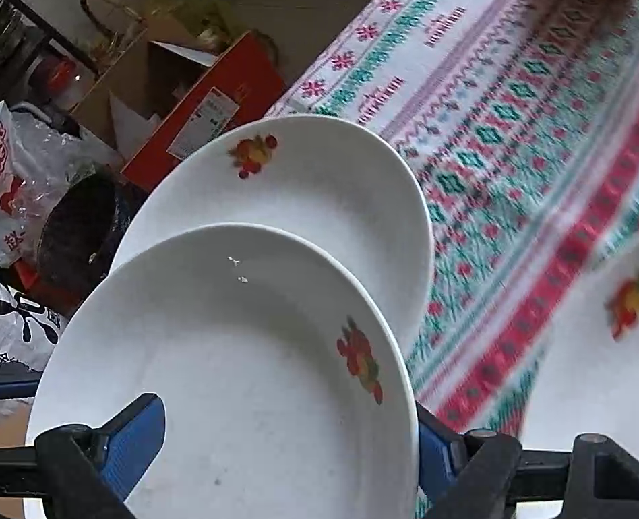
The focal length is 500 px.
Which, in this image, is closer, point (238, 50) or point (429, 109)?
point (429, 109)

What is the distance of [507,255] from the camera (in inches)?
8.30

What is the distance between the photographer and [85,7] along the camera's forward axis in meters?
1.28

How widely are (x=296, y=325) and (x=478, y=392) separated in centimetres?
8.5

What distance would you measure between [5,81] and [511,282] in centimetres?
140.0

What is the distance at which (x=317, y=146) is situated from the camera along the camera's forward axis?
0.829 ft

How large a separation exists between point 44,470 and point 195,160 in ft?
0.73

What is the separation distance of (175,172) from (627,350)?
24.4cm

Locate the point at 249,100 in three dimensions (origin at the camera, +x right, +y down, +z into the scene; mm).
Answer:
(-114, -267, 803)

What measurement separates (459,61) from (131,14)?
1167mm

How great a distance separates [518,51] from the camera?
0.821ft

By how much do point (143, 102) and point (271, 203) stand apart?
0.84m

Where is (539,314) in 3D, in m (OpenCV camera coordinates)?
(0.092, 0.022, 0.195)

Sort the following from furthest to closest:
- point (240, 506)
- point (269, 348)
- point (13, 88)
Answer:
point (13, 88) > point (269, 348) > point (240, 506)

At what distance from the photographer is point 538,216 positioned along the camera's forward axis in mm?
211

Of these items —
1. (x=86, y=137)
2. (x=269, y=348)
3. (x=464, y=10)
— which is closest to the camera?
(x=269, y=348)

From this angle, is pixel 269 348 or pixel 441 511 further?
pixel 269 348

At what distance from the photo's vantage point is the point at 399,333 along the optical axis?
184 mm

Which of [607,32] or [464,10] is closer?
[607,32]

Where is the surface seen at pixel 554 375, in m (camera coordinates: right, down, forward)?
(0.081, 0.038, 0.156)

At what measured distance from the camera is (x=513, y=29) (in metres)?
0.26

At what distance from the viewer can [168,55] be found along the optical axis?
0.95 meters

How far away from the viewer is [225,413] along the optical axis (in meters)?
0.16
